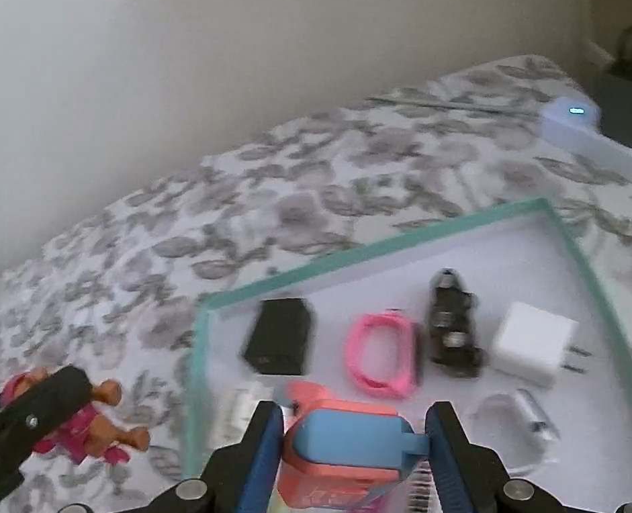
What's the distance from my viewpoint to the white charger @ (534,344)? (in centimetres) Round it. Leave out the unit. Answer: 21
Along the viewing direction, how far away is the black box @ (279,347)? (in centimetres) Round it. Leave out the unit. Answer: 28
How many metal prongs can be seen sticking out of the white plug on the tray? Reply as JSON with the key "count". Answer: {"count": 2}
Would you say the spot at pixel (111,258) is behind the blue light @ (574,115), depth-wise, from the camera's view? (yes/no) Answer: yes
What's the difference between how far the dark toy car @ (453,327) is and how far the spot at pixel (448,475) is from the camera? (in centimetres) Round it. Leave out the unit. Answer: 15
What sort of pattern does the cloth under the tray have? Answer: Grey flowers and leaves on white
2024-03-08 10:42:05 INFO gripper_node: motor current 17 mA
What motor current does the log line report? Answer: The log line reports a motor current of 17 mA.
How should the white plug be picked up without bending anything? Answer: Grip its body, not the prongs
